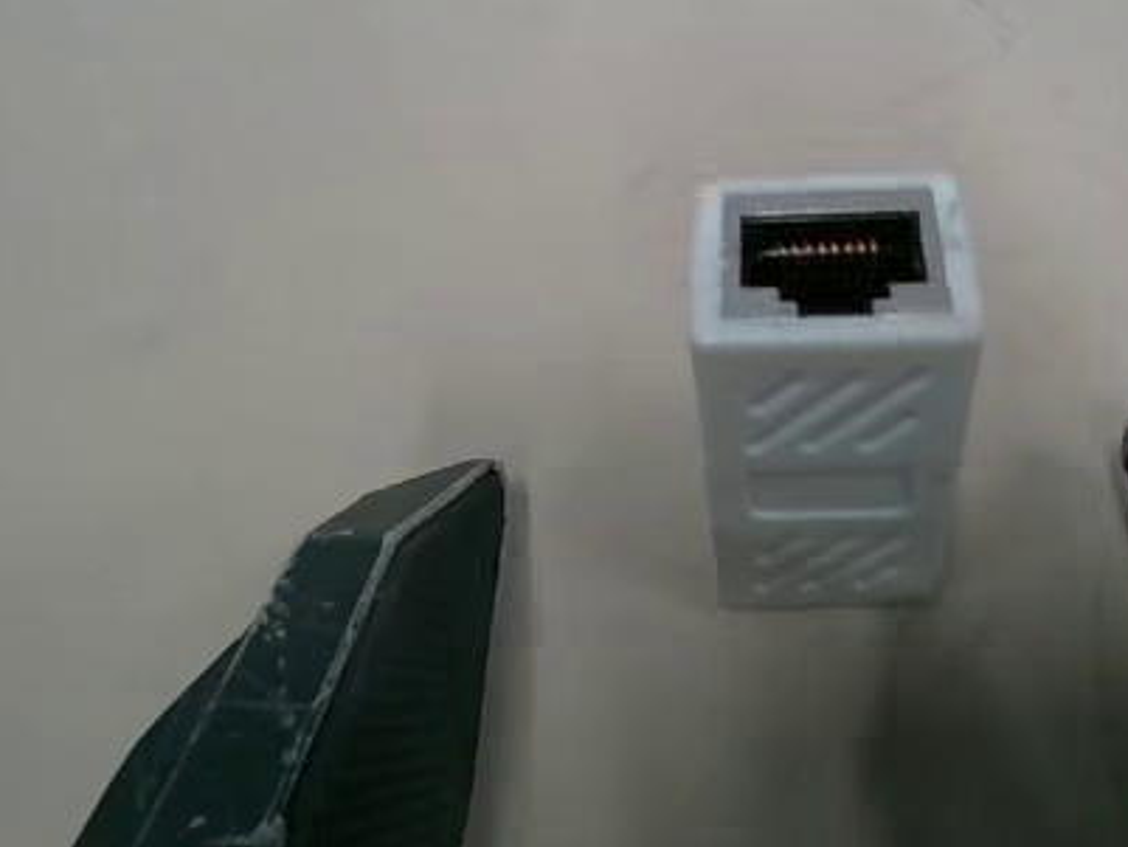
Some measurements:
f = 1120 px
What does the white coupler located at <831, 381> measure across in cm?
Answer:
Just about 2.0 cm.
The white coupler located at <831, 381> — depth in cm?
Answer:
8.1 cm or so.
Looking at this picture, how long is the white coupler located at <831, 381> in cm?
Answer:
I'd say 3.6 cm.
